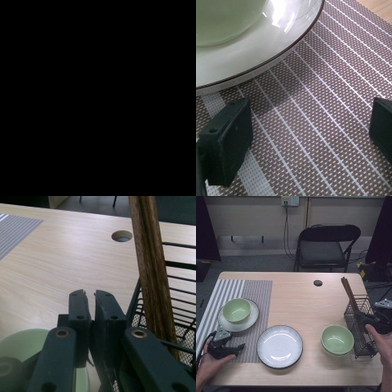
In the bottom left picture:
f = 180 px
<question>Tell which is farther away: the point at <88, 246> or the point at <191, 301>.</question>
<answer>the point at <88, 246></answer>
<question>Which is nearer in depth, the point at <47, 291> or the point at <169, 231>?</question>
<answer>the point at <47, 291></answer>
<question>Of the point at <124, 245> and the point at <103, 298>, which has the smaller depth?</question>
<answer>the point at <103, 298></answer>
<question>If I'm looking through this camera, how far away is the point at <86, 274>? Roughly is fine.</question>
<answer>37 cm</answer>
